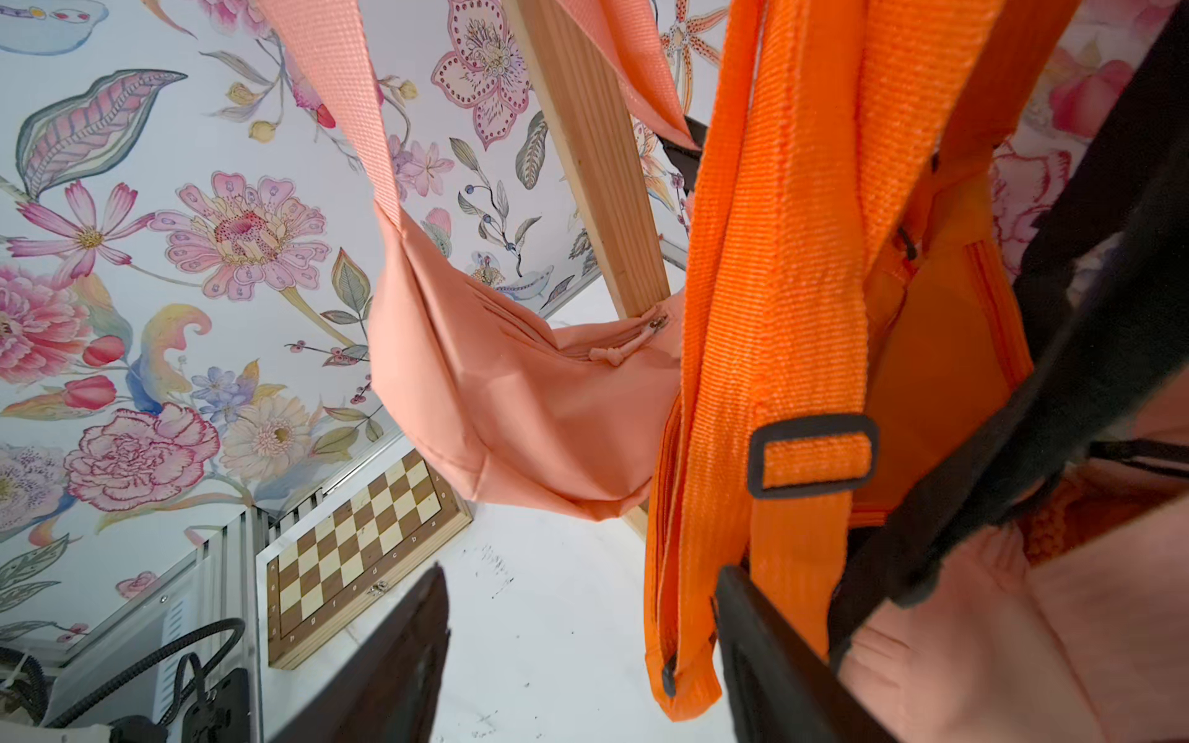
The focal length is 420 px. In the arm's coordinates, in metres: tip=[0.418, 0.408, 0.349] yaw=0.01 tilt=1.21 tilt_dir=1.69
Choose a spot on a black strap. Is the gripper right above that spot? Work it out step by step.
Black strap: pixel (1059, 246)
Where the gripper would land: (702, 712)
Gap right in the image: about 0.232 m
Gap up in the image: about 0.160 m
Image right, in the arm's axes = (cos(yaw), sin(yaw)) = (cos(0.01), sin(0.01)) = (1.000, 0.010)
Image up, in the arm's axes = (-sin(yaw), cos(yaw)) = (-0.010, 1.000)
Move = gap right * image right + gap up * image up = 0.232 * (1.000, 0.010) + 0.160 * (-0.010, 1.000) = (0.230, 0.162) m
Target = tip + move = (0.418, 0.408) + (0.230, 0.162) = (0.648, 0.570) m
Length of the move = sqrt(0.230^2 + 0.162^2) = 0.281 m
Lined up (within 0.02 m)? 0.281 >= 0.02, so no
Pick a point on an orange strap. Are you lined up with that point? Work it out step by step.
Orange strap: pixel (864, 68)
Where the gripper would land: (702, 712)
Gap right in the image: about 0.078 m
Gap up in the image: about 0.071 m
Image right, in the arm's axes = (cos(yaw), sin(yaw)) = (cos(0.01), sin(0.01)) = (1.000, 0.010)
Image up, in the arm's axes = (-sin(yaw), cos(yaw)) = (-0.010, 1.000)
Move = gap right * image right + gap up * image up = 0.078 * (1.000, 0.010) + 0.071 * (-0.010, 1.000) = (0.077, 0.072) m
Target = tip + move = (0.418, 0.408) + (0.077, 0.072) = (0.495, 0.480) m
Length of the move = sqrt(0.077^2 + 0.072^2) = 0.105 m
Lined up (within 0.02 m)? 0.105 >= 0.02, so no
